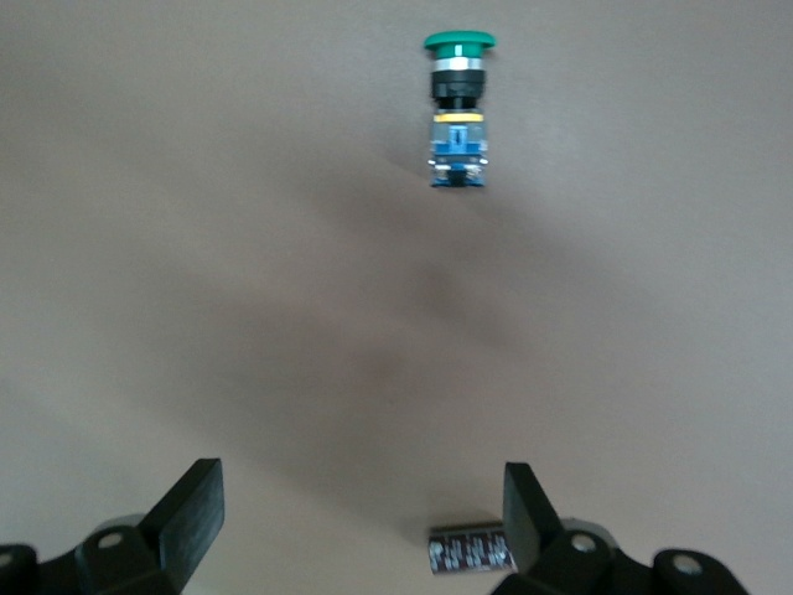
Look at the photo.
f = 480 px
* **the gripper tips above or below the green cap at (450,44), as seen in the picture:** below
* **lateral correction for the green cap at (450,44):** right
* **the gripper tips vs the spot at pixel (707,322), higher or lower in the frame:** lower
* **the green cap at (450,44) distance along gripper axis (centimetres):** 10.1
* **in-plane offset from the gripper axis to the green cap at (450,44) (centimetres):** right by 3.8, up by 18.0
